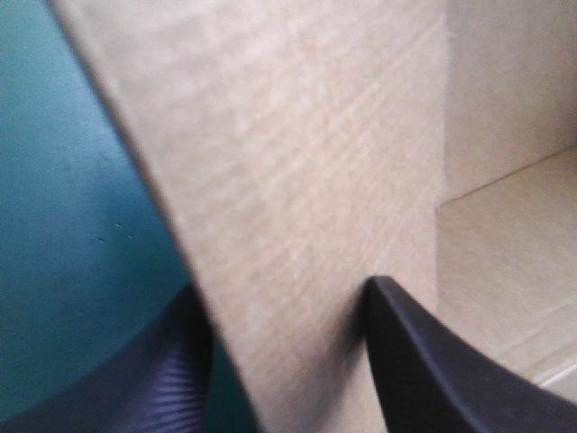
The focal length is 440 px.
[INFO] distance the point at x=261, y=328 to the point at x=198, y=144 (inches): 1.5
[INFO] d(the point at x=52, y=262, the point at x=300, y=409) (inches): 8.6
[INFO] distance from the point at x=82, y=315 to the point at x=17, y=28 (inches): 7.1
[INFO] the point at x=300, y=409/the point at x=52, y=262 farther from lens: point at x=52, y=262
